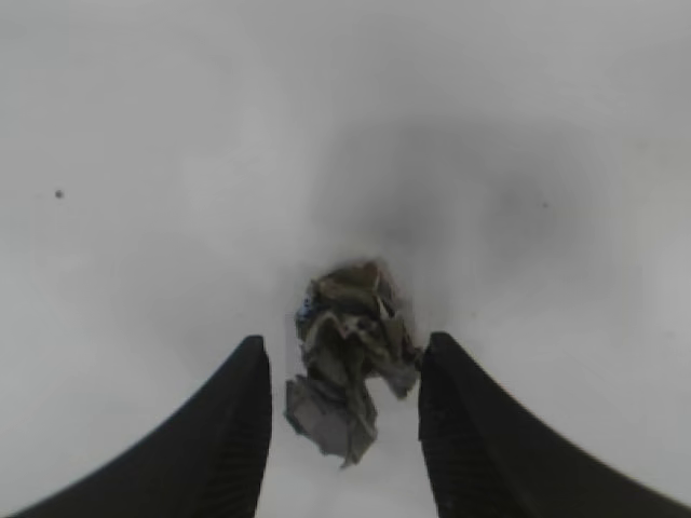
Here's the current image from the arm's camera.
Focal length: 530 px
Could you figure out which of the surface at 108,334 and the grey crumpled paper ball at 346,368 is farther away? the surface at 108,334
The surface at 151,273 is how far from the camera? 0.136 m
Of the two, the surface at 612,63 and the surface at 611,299, which one is farther back? the surface at 611,299
